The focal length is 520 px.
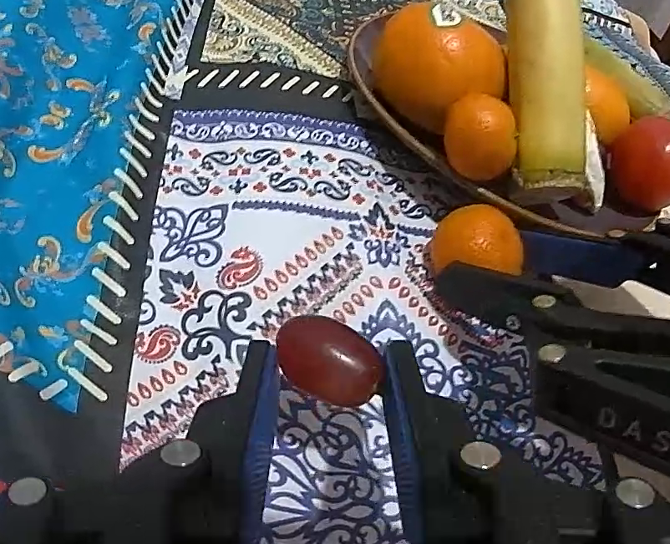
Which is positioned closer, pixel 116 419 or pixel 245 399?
pixel 245 399

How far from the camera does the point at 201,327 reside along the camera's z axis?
0.166m

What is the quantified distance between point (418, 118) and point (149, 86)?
0.120m

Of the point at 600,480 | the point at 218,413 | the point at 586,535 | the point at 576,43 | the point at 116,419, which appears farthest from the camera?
the point at 576,43

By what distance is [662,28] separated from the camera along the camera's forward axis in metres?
1.745

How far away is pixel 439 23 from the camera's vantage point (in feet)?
0.631

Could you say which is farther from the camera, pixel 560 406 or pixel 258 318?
pixel 258 318

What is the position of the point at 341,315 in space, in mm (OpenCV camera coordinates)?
(2, 15, 181)

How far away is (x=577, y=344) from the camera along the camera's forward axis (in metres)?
0.128

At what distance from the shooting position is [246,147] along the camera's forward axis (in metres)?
0.207

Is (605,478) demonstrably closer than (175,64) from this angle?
Yes

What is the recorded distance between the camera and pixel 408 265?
198 mm

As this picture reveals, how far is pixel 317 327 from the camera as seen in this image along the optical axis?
121 millimetres

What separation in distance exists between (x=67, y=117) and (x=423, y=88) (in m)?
0.153

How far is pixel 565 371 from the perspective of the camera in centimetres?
11.2

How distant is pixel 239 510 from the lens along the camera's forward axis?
0.241ft

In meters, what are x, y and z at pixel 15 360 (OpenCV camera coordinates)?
(-0.090, 0.027, 0.124)

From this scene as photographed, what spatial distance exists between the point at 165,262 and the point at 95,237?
0.027 m

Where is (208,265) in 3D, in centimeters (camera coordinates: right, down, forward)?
(-4.5, -0.2, 17.8)

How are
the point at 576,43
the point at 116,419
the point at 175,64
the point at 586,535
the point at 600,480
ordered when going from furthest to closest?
1. the point at 175,64
2. the point at 576,43
3. the point at 600,480
4. the point at 116,419
5. the point at 586,535

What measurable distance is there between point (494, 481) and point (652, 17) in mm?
2475

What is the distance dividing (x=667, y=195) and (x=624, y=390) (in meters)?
0.166

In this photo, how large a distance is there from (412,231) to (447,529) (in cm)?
15.2
